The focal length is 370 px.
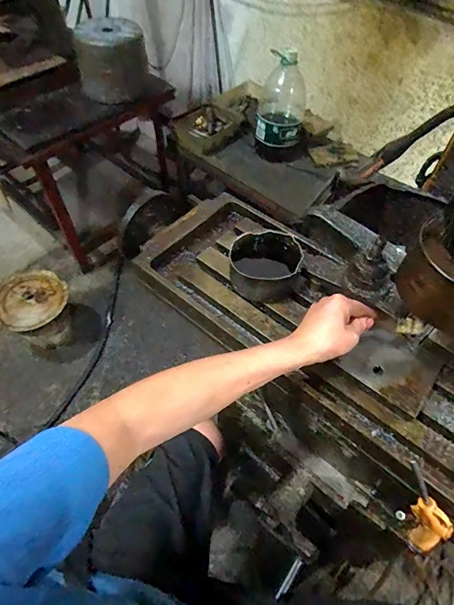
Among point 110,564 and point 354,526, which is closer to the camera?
point 110,564

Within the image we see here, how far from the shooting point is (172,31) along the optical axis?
1822mm

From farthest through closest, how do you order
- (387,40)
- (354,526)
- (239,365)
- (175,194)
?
(175,194)
(387,40)
(354,526)
(239,365)

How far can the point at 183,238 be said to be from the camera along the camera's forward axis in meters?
0.676

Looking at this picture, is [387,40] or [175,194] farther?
[175,194]

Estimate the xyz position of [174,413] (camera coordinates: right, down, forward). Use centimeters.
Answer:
(-5.1, 10.8, 36.0)

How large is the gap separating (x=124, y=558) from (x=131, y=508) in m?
0.064

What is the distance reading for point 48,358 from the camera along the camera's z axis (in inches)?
57.77

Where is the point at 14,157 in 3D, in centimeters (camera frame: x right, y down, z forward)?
(-71.2, -48.6, 124.6)

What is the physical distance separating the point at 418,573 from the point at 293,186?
1.335 meters

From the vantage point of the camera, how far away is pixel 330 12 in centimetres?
139.9

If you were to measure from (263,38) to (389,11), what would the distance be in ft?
2.254

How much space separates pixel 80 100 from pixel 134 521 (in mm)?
1333

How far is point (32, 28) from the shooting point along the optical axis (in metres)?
1.498

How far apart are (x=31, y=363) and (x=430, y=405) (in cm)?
140.9

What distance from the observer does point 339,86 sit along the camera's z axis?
1.578 meters

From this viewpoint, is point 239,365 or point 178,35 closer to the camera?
point 239,365

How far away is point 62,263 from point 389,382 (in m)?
1.563

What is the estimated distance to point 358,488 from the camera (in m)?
0.570

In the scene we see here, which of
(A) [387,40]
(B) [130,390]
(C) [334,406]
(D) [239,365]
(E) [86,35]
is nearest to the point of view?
(B) [130,390]

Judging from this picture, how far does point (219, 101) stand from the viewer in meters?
1.718

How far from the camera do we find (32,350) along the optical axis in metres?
1.424

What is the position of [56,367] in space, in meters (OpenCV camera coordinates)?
(-0.680, 0.258, 1.480)
